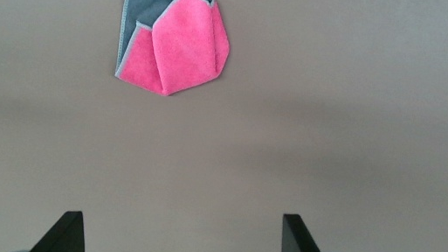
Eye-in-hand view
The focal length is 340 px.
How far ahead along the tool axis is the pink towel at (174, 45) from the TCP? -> 350 millimeters
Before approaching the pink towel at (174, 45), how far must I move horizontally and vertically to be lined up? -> Left 36 millimeters, up 96 millimeters
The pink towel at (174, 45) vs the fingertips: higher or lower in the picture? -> Higher
